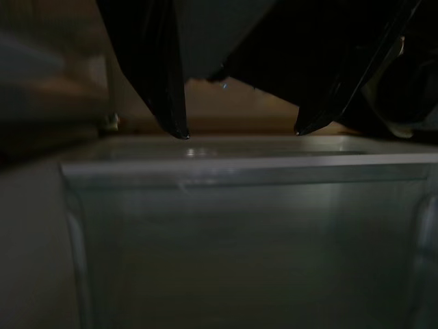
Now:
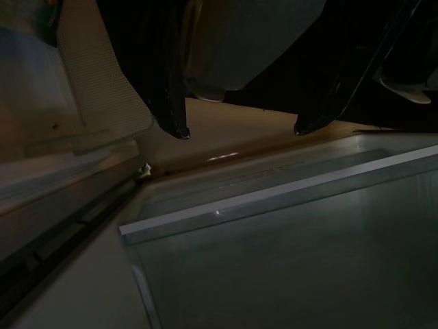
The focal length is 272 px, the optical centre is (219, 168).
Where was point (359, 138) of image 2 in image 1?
[344, 139]
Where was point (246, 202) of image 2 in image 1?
[218, 169]
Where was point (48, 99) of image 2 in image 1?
out of view
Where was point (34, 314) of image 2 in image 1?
out of view
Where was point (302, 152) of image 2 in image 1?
[285, 139]
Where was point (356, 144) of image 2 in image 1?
[339, 144]
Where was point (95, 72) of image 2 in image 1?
out of view
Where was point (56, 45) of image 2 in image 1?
out of view
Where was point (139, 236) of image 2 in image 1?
[84, 182]
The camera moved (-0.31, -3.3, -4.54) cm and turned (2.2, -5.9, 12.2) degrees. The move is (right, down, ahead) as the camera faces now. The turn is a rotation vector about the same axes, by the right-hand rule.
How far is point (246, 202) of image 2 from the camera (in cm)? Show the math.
Same point in image 1: (218, 169)
Lens distortion: small
Corrected for the turn = (218, 169) rotated by (-2.2, 5.9, -12.2) degrees = (247, 177)
Shift in y = 177 − 202 = -25 px
Pixels from centre = 177 − 168 = 9 px
Depth = (focal length × move down − pixels from centre × move ahead) / shift = (272 × (-3.3) − 9 × (-4.54)) / (-25) = (-897.6 − (-40.86)) / (-25) = -856.74 / (-25) = 34.3 cm
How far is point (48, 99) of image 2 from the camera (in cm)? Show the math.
Same point in image 1: out of view, so can't triangulate
Depth by eye ≈ 25.9 cm
